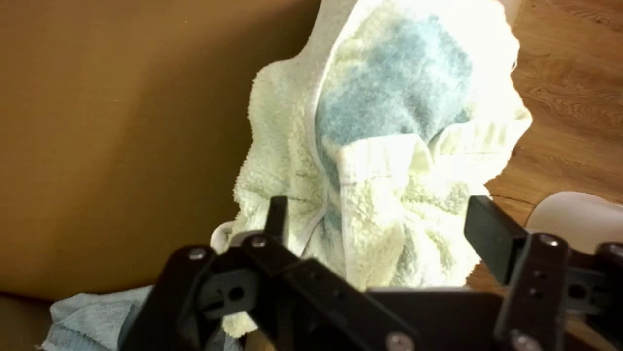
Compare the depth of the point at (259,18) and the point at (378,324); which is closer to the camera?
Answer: The point at (378,324)
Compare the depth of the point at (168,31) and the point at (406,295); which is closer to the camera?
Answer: The point at (406,295)
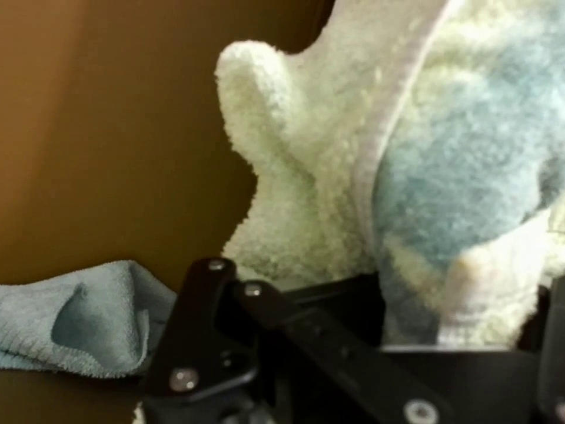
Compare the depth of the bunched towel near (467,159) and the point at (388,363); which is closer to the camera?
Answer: The point at (388,363)
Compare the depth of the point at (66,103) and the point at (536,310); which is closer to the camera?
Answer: The point at (536,310)
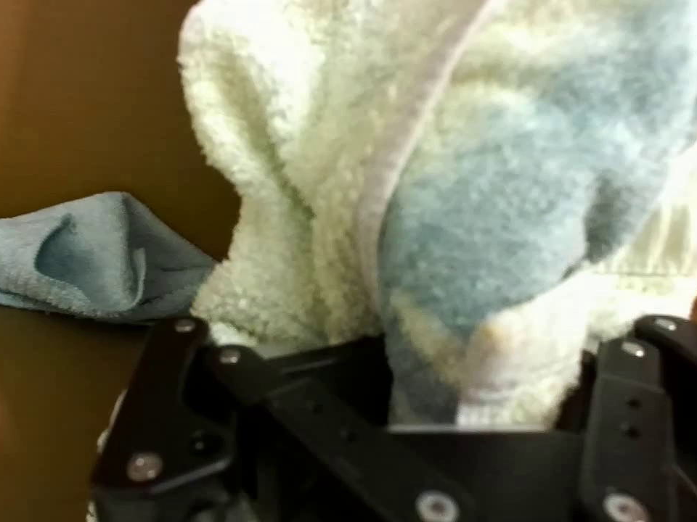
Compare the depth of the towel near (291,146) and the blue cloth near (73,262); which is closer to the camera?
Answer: The towel
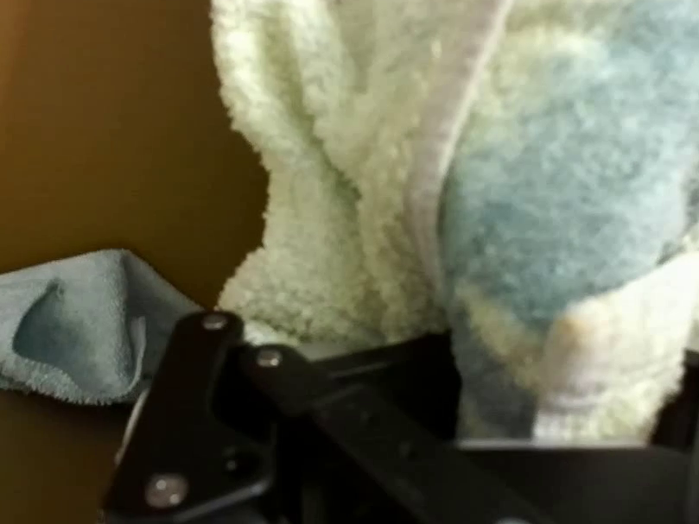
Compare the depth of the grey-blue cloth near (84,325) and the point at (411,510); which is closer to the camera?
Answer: The point at (411,510)
